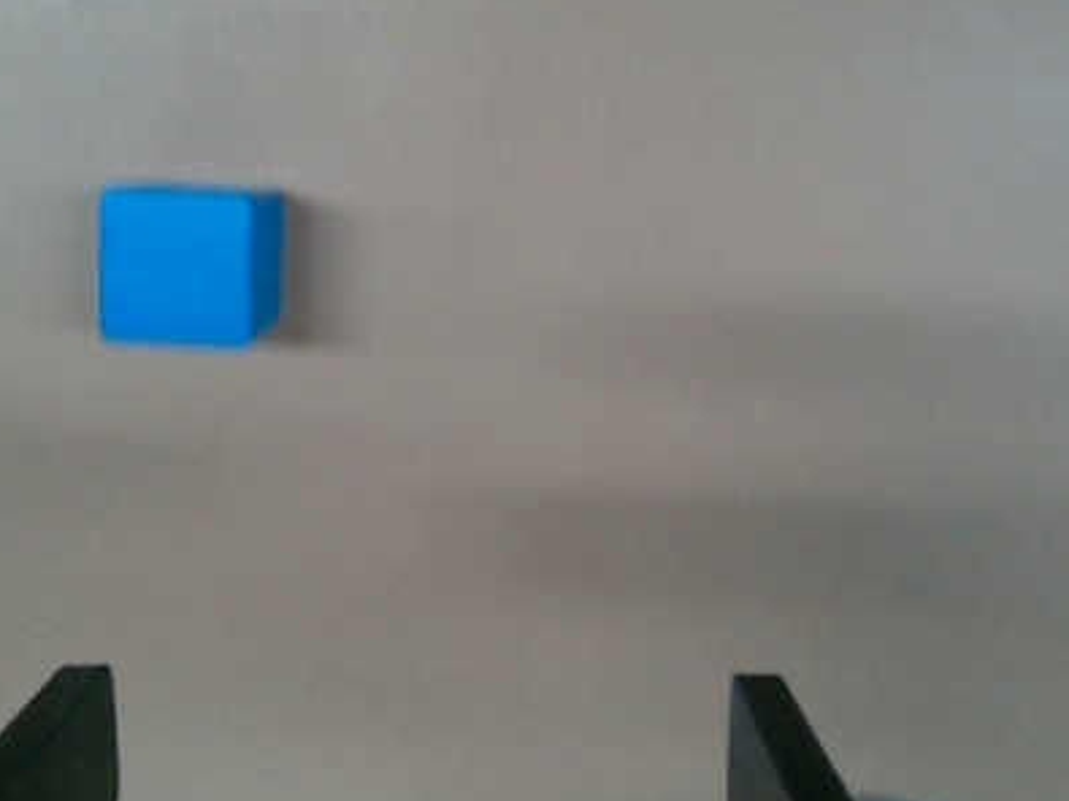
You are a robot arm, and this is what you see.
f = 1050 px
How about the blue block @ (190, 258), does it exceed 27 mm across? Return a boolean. true
